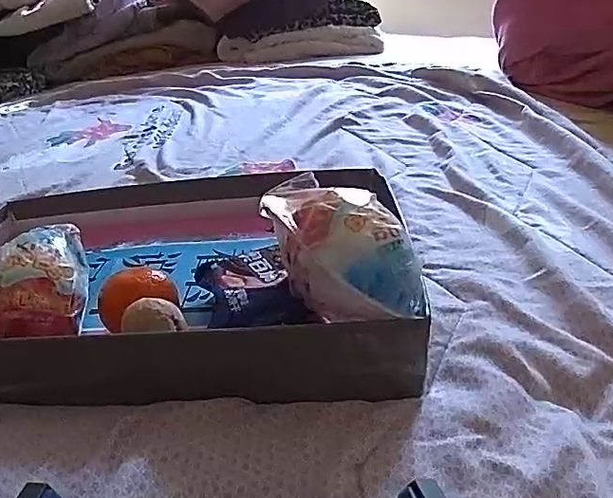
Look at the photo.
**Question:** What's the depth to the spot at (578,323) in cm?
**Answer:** 27.1 centimetres

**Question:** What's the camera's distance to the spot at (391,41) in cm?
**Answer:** 148.2 centimetres

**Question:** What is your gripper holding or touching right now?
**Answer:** Nothing.

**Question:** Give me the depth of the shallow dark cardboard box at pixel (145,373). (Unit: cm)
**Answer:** 23.4 centimetres

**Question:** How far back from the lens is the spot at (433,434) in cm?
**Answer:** 21.0 centimetres

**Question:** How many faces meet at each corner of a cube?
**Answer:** Three faces meet at each corner of a cube.

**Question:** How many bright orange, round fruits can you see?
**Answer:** Just one.

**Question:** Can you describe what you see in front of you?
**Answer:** An open, dark, shallow box holding an orange fruit, a small pale round item and several colorful plastic-wrapped packages sits on a light, rumpled bedsheet, with folded fabrics piled behind it.

